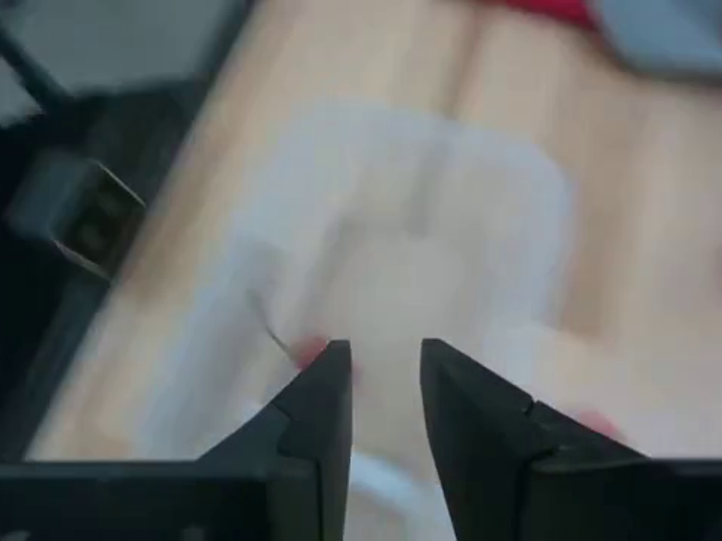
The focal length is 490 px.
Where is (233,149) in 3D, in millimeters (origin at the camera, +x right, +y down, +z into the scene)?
(-72, -69, 274)

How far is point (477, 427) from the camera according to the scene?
0.074 meters

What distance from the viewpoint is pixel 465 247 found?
0.785 ft

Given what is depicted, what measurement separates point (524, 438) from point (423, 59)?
26.1 centimetres

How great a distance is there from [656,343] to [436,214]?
112 millimetres

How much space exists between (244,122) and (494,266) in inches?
6.37

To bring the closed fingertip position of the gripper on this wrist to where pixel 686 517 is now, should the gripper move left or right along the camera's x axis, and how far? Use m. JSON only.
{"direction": "right", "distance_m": 0.018}

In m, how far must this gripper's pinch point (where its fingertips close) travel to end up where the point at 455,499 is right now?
0.034

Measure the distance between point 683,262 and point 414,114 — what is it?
0.489ft

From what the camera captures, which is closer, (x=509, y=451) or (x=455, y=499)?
(x=509, y=451)

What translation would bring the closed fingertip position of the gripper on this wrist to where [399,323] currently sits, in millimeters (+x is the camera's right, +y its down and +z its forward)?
(12, 6, 120)

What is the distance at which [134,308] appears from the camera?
24.5cm

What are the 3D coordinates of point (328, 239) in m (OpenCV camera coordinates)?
(-0.017, -0.016, 0.248)

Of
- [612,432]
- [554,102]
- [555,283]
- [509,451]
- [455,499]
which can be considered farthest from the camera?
[554,102]

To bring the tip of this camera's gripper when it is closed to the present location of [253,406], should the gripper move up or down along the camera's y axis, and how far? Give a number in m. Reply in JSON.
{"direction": "down", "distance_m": 0.043}

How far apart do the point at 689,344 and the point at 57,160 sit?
0.957ft

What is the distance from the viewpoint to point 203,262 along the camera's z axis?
0.251 m

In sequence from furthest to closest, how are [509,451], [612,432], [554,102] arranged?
[554,102] → [612,432] → [509,451]

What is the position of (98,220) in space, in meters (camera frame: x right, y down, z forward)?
(-0.126, -0.024, 0.228)

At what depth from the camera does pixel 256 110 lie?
0.927ft

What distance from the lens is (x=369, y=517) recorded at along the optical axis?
20.1 cm

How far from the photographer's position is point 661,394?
208mm

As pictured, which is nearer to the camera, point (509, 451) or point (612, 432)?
point (509, 451)

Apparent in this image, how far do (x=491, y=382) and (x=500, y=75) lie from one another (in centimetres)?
23.5

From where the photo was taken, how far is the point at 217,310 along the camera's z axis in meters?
0.240

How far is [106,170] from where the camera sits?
0.226 meters

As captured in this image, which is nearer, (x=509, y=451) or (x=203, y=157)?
(x=509, y=451)
